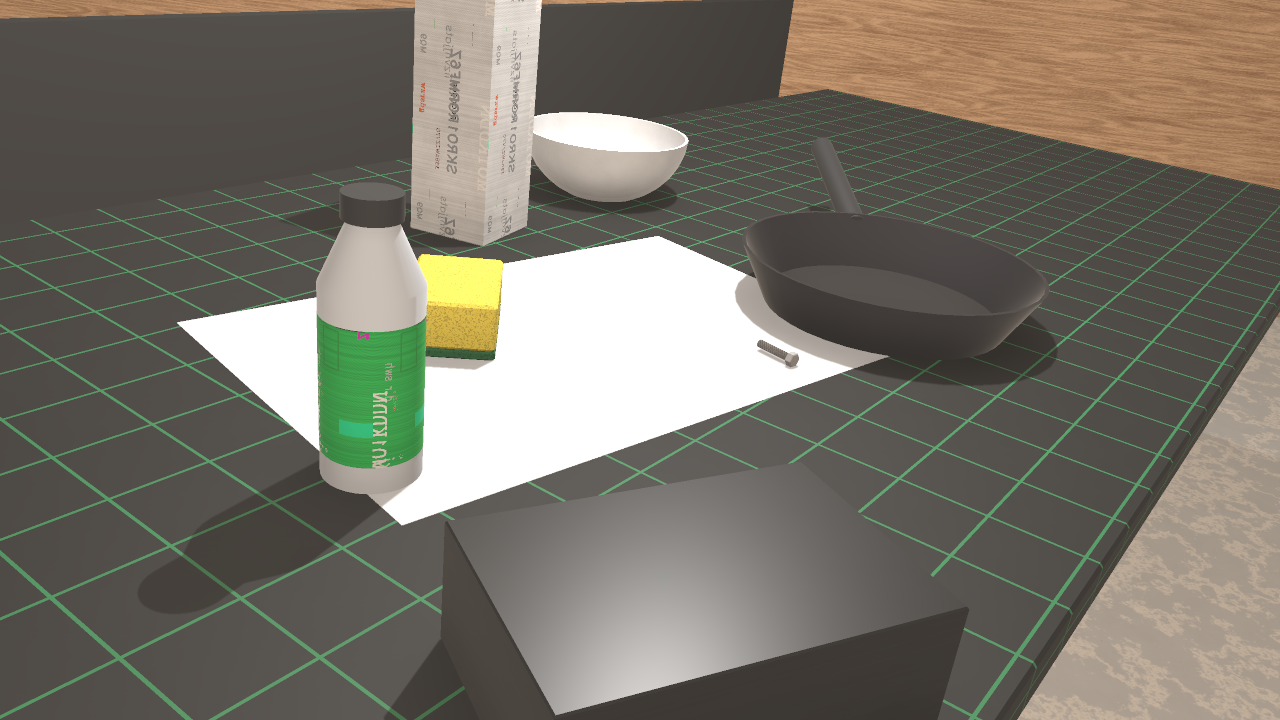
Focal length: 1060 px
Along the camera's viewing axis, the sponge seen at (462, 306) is 67.4 centimeters out.
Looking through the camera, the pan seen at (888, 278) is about 92.0 centimeters away.
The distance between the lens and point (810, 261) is 92.8 centimeters.
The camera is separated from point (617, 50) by 150.8 centimeters.
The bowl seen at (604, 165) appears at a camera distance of 99.7 centimeters.
